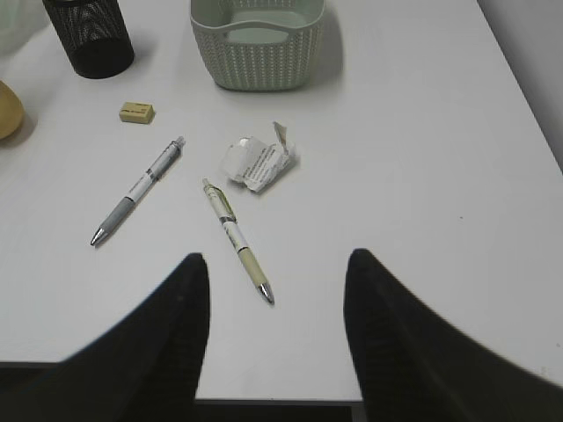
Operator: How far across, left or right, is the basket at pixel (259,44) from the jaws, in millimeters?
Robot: 14 to the left
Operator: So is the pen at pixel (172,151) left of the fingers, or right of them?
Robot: left
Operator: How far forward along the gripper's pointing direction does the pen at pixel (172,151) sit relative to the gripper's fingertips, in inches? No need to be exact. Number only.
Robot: 13
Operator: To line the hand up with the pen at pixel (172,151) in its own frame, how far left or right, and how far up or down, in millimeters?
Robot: 105 to the left; 72 down
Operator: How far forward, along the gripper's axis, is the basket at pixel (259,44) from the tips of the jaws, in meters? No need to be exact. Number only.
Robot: 0.38
